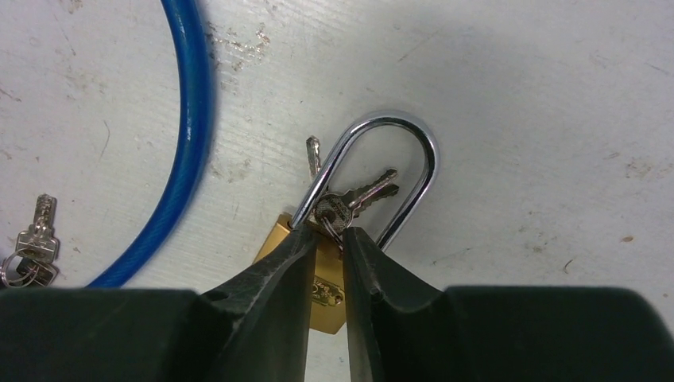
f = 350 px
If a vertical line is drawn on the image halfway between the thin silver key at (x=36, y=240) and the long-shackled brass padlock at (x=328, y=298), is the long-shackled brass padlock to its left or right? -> Right.
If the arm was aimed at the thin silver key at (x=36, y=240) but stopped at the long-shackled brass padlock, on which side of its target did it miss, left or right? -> Right.
